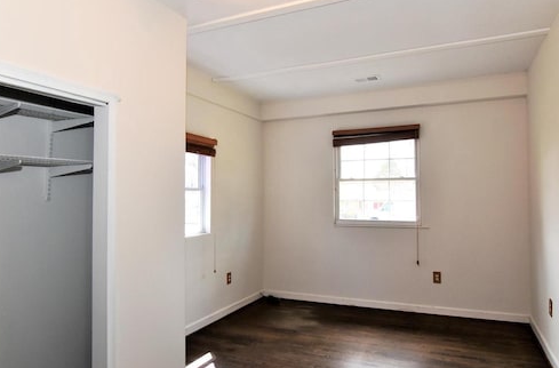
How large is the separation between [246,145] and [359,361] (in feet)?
9.13

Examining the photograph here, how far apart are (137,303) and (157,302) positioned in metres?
0.17

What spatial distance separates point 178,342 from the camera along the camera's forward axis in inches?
103

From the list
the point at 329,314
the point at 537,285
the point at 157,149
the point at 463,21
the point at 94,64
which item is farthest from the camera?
the point at 329,314

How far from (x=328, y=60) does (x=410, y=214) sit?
2091mm

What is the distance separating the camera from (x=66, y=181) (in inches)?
103

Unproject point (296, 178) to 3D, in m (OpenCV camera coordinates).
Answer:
(0.22, -0.06, 5.26)

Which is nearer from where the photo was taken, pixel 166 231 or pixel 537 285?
pixel 166 231

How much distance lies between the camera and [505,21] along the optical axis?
2952 millimetres

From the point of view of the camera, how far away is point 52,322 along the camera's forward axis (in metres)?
2.52

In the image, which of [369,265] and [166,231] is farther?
[369,265]

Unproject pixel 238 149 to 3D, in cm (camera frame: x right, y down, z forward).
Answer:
(-49, -41, 483)

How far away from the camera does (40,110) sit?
2.19 meters

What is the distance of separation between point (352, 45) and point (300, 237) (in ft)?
8.60

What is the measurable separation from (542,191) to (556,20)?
138 cm

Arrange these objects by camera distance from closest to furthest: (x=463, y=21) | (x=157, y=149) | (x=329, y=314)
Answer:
(x=157, y=149) < (x=463, y=21) < (x=329, y=314)

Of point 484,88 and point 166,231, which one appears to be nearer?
point 166,231

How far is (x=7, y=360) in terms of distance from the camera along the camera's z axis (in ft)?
7.34

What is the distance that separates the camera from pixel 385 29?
304cm

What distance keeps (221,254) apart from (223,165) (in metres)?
0.99

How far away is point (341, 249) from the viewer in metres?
5.01

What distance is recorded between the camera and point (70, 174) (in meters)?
2.49

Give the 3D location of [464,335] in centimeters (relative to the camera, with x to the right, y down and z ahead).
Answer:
(174, 143, 386)
